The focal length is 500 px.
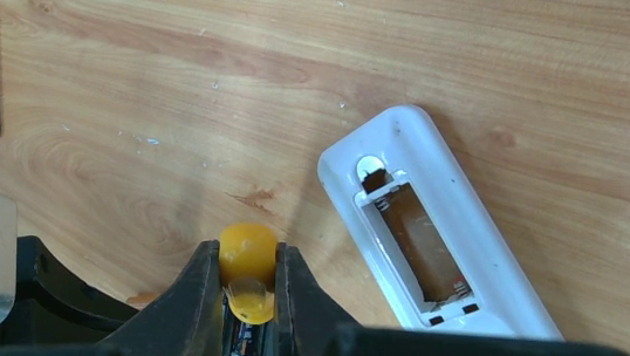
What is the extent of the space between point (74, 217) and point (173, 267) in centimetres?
9.1

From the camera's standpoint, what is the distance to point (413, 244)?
19.9cm

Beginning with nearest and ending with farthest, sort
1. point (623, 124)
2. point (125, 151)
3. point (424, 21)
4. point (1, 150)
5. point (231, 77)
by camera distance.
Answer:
point (623, 124)
point (424, 21)
point (231, 77)
point (125, 151)
point (1, 150)

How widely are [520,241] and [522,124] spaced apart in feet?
0.14

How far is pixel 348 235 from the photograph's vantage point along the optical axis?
0.23m

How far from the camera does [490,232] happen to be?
0.18 meters

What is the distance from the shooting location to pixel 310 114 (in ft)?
0.74

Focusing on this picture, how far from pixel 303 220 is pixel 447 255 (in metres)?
0.07

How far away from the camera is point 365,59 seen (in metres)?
0.21

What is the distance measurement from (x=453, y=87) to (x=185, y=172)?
14.1 cm

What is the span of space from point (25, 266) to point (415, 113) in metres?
0.15

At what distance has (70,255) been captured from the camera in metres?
0.32

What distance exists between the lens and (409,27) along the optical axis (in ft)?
0.66

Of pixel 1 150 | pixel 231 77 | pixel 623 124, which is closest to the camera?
pixel 623 124

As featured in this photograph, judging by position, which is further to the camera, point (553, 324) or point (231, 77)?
point (231, 77)

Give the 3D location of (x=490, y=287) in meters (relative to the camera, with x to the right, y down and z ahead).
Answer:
(0.060, 0.038, 0.181)

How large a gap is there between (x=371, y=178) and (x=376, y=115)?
1.22 inches

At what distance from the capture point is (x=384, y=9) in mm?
204

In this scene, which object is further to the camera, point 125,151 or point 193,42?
point 125,151

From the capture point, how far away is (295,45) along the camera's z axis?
0.22m

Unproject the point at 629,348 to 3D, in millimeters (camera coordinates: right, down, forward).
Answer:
(105, 58, 182)

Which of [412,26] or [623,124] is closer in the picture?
[623,124]

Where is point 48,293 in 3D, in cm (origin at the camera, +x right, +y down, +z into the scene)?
(-10.1, 4.4, 17.8)
